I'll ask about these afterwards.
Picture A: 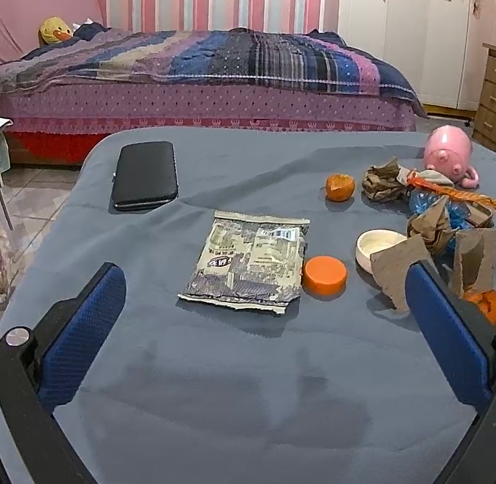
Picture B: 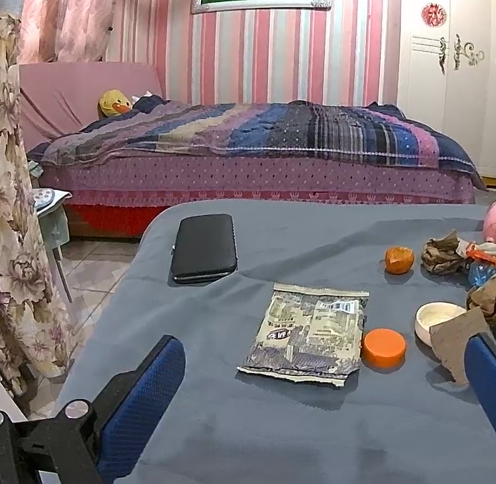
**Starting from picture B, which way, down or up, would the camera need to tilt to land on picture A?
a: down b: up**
a

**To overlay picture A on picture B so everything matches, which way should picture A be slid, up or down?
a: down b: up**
a

